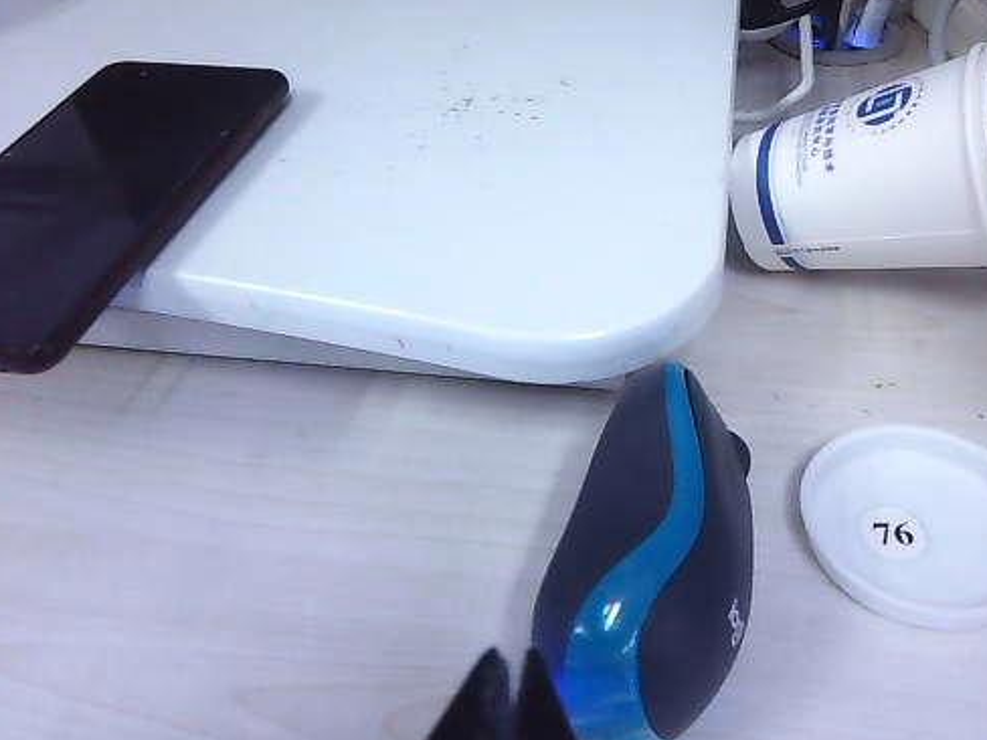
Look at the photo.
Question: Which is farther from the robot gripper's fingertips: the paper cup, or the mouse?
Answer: paper cup

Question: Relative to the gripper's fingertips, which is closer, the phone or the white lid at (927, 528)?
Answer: white lid

